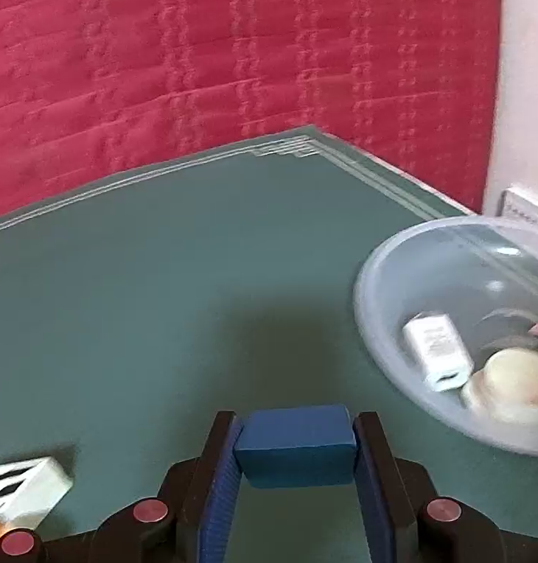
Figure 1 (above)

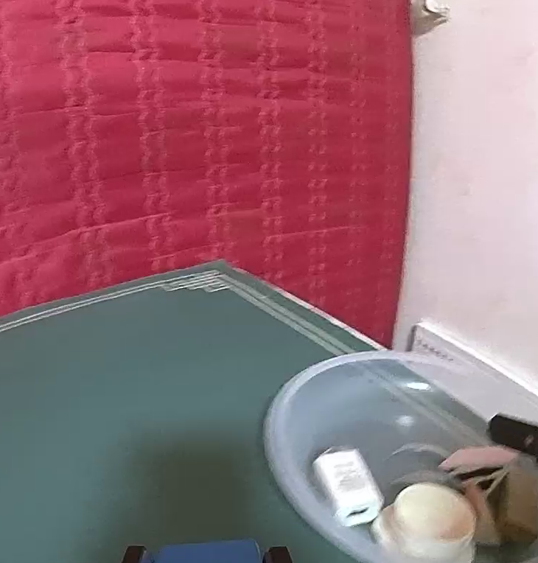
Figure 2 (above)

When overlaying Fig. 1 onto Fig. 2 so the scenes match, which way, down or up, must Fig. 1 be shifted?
down
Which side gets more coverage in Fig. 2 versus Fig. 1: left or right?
right
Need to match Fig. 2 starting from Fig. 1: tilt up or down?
up
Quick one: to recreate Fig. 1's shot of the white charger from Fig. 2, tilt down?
yes
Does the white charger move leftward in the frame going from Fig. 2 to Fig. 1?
no
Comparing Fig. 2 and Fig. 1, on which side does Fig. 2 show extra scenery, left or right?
right
